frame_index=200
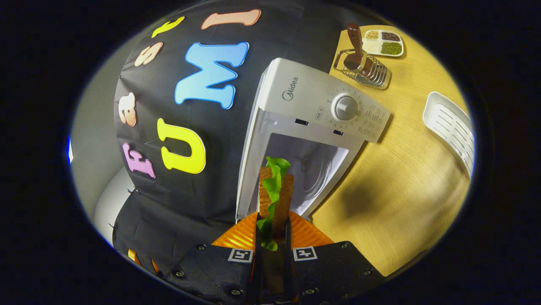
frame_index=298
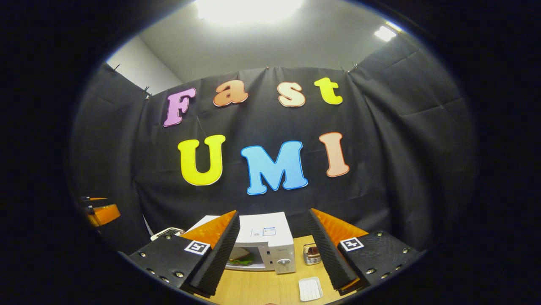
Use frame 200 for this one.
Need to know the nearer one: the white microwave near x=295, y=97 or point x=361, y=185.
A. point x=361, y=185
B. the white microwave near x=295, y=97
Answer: B.
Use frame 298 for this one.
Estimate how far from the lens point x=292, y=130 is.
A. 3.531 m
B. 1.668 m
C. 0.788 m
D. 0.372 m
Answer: C.
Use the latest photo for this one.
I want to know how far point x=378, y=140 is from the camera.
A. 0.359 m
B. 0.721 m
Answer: B.
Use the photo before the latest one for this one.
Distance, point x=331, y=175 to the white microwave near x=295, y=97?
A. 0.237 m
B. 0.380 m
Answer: A.
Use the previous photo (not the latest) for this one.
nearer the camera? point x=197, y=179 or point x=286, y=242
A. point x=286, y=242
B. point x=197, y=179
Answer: A.
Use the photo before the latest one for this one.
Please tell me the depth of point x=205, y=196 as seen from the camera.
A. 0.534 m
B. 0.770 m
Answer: B.
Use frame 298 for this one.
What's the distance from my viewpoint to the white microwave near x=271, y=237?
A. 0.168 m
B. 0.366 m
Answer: B.
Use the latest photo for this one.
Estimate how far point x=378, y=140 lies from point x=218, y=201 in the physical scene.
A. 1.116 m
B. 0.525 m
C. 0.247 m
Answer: A.
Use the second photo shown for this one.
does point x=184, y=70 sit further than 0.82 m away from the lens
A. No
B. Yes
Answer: B.
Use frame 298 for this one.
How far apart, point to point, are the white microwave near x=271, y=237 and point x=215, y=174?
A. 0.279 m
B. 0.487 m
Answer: B.
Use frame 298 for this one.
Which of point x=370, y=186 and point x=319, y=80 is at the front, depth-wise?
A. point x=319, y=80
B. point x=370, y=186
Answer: B.
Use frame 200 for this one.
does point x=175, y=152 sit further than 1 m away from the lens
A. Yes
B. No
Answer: B.
